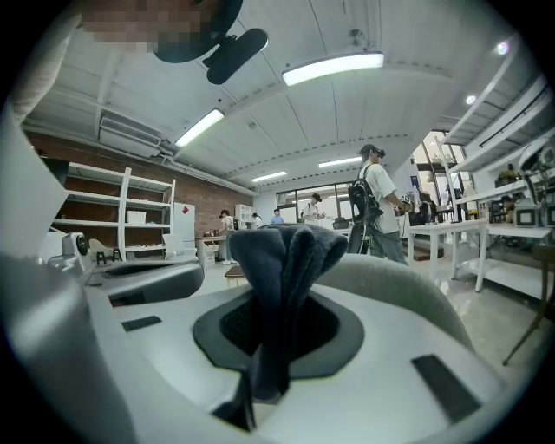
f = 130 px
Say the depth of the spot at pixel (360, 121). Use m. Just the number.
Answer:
2.091
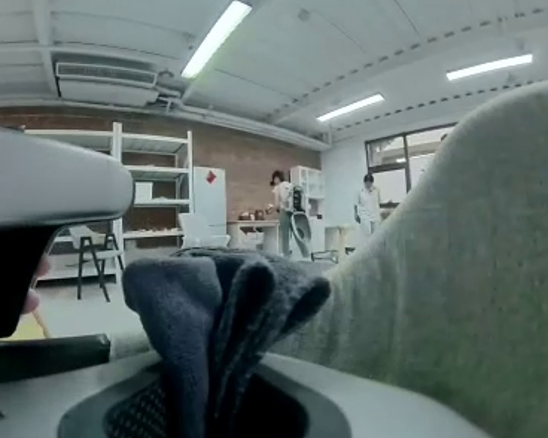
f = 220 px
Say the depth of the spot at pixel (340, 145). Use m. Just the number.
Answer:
5.608
